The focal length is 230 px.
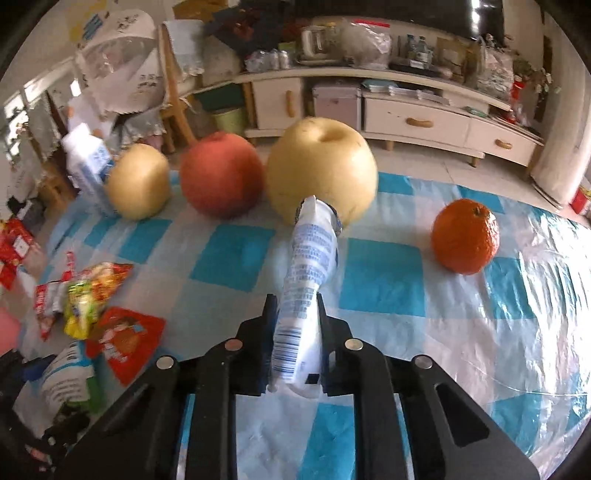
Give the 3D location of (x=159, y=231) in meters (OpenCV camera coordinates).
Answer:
(-0.136, -0.013, 0.194)

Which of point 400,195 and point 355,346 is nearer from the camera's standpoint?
point 355,346

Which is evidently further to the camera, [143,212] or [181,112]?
[181,112]

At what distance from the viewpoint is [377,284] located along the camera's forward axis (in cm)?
13.7

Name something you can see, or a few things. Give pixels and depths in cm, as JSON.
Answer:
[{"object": "apple", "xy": [221, 176], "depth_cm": 15.7}, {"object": "orange", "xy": [464, 236], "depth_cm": 11.5}]

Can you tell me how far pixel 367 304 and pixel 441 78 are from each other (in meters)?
1.245

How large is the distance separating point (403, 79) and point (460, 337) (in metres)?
1.102

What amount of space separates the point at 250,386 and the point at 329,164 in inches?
4.55

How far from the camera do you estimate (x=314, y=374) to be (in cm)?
7.8

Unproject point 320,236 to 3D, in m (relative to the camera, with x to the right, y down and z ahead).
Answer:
(0.011, -0.004, 0.106)

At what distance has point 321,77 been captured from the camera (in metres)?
0.877

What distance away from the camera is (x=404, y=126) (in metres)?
0.906

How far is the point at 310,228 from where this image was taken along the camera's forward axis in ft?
0.350

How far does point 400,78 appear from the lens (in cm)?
74.9

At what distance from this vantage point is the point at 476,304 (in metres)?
0.114

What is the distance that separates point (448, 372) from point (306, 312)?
0.095 meters

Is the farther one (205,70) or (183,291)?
(205,70)

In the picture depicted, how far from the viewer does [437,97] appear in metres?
0.773
